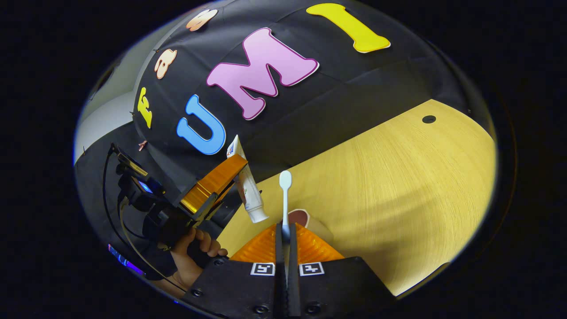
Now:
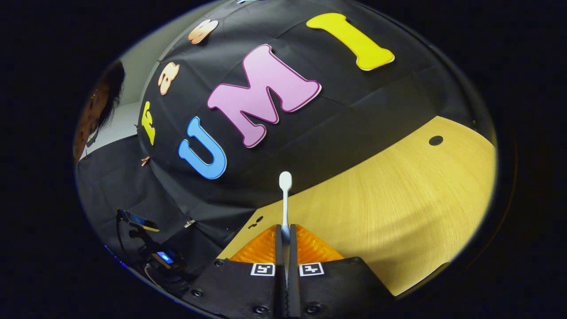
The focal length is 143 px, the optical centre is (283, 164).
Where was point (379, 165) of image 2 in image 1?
[374, 138]
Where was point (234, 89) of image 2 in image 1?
[234, 67]
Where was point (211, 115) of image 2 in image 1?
[210, 92]
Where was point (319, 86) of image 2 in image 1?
[317, 63]
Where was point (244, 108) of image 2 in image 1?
[244, 84]
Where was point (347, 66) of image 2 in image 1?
[344, 48]
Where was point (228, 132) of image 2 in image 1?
[227, 107]
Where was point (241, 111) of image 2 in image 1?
[240, 86]
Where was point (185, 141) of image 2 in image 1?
[183, 119]
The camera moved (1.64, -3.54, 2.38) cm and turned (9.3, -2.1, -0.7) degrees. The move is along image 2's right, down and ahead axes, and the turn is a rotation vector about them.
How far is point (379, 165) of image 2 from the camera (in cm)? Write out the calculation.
In image 1: (374, 138)
Lens distortion: too large to triangulate
Depth by eye ≈ 38.4 cm
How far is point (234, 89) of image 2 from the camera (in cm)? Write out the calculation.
In image 1: (234, 67)
Lens distortion: too large to triangulate
Depth by eye ≈ 43.4 cm
